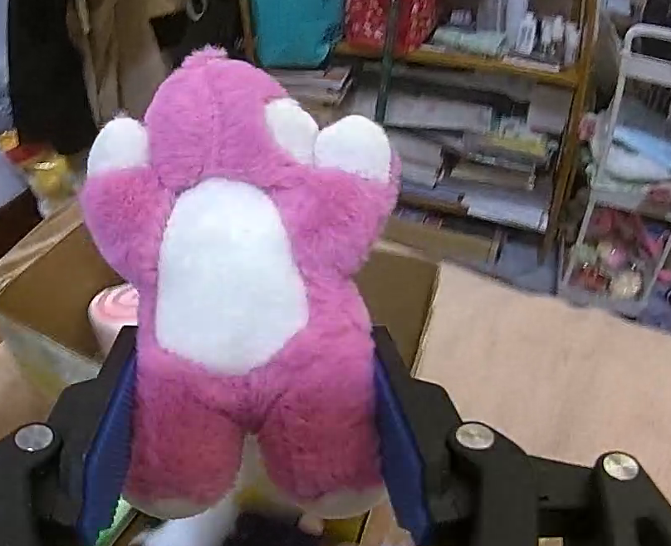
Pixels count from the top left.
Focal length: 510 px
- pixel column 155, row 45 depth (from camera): 37 in
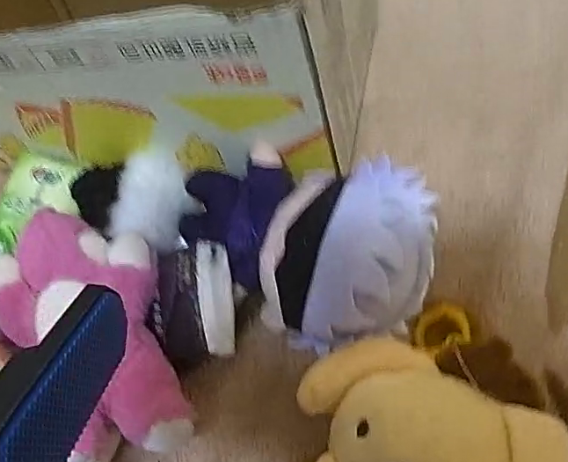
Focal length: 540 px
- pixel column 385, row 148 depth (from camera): 11 in
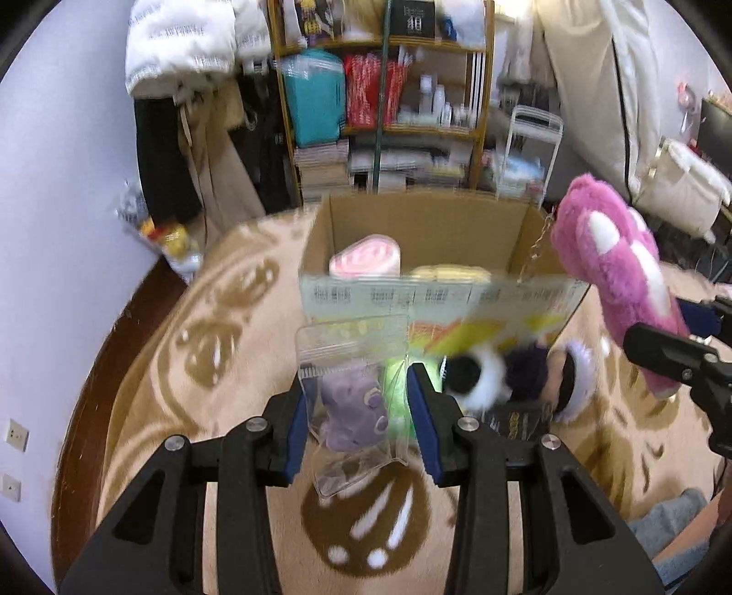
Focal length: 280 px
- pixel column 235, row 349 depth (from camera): 12 in
